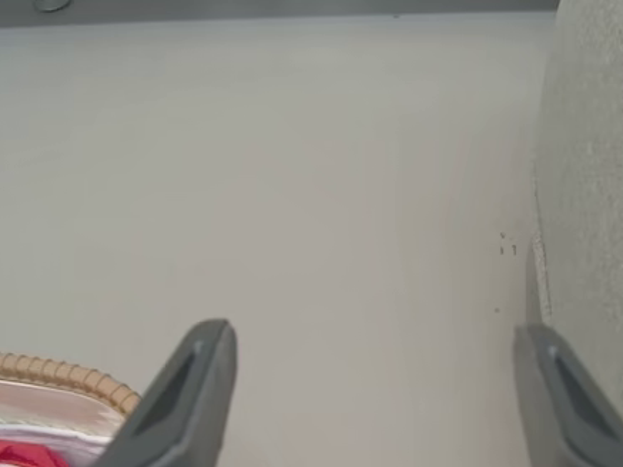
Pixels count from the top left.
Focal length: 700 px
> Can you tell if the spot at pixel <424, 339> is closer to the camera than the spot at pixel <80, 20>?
Yes
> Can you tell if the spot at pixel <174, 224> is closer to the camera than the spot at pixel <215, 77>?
Yes
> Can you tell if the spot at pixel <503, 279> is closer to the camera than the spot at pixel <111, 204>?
Yes
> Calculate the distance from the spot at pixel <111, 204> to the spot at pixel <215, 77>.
About 153mm
